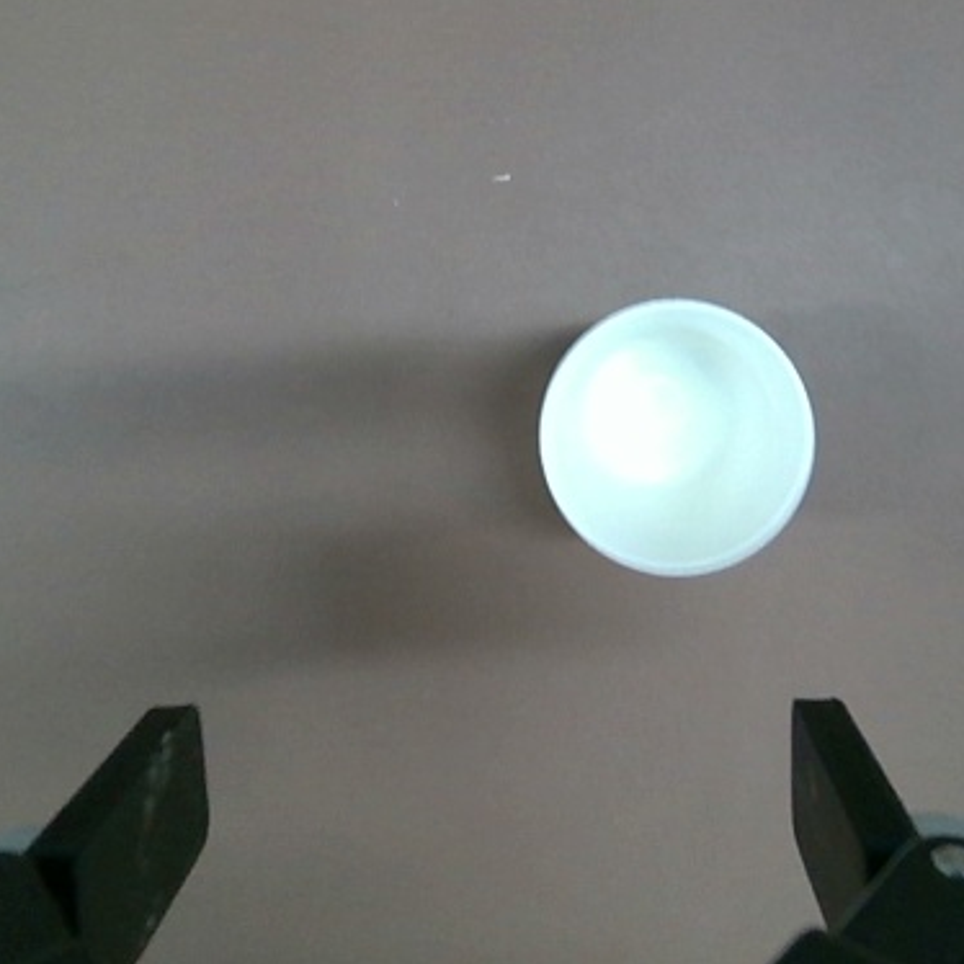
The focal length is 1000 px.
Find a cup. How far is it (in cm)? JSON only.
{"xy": [679, 434], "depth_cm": 34.6}
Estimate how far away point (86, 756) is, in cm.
36.4
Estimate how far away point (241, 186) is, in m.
0.358
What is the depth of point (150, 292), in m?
0.360
